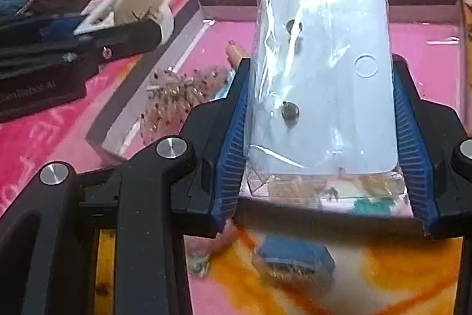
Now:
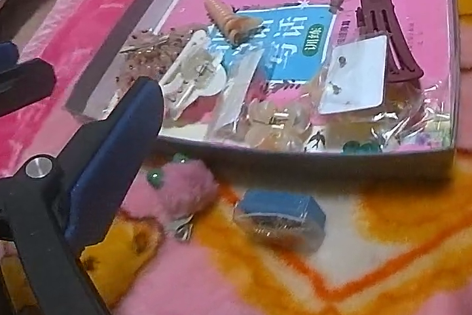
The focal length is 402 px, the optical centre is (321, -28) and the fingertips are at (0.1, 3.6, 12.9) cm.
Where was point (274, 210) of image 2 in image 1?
[289, 257]
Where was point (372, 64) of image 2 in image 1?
[385, 127]
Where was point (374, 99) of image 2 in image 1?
[387, 164]
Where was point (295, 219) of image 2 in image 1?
[309, 267]
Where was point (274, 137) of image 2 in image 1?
[291, 189]
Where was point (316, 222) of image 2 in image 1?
[326, 270]
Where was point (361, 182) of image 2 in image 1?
[370, 236]
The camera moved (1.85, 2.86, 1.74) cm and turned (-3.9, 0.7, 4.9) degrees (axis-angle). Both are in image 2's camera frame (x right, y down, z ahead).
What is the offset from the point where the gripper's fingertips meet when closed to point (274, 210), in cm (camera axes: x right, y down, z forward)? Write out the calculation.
In image 1: (289, 257)
Lens distortion: too large to triangulate
Depth ≈ 18.8 cm
Right of the camera ≈ -2.6 cm
Down from the camera ≈ 12.8 cm
From the fingertips = (right, down, depth) - fingertips = (-2.6, 12.8, 18.8) - (0.1, 3.6, 12.9) = (-2.7, 9.2, 5.9) cm
Would the fingertips close on that exact spot? no
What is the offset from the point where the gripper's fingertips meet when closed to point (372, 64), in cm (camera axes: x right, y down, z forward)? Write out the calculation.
In image 1: (385, 127)
Lens distortion: too large to triangulate
Depth ≈ 24.8 cm
Right of the camera = (x - centre x) · depth / focal length = (372 - 321) · 24.8 / 402 = 3.1 cm
Down from the camera = (y - centre y) · depth / focal length = (64 - (-28)) · 24.8 / 402 = 5.7 cm
From the fingertips = (right, down, depth) - fingertips = (3.1, 5.7, 24.8) - (0.1, 3.6, 12.9) = (3.0, 2.1, 11.9) cm
Would the fingertips close on that exact spot? no
